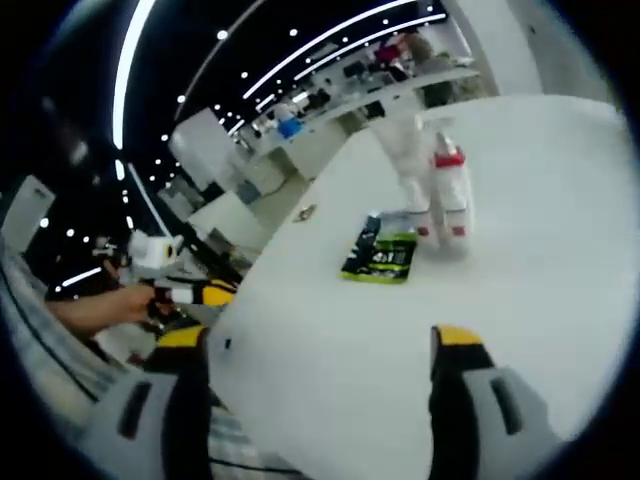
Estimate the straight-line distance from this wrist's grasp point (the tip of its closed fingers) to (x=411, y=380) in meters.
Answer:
0.127

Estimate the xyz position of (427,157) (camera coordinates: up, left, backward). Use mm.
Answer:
(89, -120, -199)

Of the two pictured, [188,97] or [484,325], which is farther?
[188,97]

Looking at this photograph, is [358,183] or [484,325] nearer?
[484,325]

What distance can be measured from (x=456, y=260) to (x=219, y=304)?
335 mm

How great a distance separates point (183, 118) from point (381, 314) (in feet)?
16.504

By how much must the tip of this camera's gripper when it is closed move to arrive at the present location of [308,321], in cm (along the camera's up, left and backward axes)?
(-7.2, 2.8, -17.1)

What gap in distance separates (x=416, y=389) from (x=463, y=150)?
495 millimetres

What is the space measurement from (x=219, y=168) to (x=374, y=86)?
3359 millimetres

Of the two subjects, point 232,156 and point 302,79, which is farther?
point 302,79

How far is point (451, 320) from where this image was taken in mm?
183

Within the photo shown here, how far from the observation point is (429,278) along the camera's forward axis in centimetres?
23.9

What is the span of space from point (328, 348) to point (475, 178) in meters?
0.387

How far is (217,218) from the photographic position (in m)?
1.752

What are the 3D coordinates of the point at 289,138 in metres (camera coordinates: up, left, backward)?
(1.377, 0.418, -2.675)

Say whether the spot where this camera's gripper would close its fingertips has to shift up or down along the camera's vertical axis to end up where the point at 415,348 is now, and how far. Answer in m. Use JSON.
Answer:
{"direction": "down", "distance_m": 0.065}

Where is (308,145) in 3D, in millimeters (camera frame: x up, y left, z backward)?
(1223, 146, -2606)

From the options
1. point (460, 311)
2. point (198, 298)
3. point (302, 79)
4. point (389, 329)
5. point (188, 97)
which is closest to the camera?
point (460, 311)

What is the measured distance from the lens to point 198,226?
5.904 ft

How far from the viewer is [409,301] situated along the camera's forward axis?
23.4 cm

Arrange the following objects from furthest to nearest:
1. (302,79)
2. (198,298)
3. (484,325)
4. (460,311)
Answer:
1. (302,79)
2. (198,298)
3. (460,311)
4. (484,325)

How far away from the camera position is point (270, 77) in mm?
4133

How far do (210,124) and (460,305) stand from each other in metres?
4.885

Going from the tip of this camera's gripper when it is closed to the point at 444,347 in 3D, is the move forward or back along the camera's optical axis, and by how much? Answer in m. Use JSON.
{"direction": "back", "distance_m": 0.055}

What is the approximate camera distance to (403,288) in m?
0.252

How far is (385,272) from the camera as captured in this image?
0.938 feet

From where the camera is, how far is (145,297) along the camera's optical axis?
0.765 feet
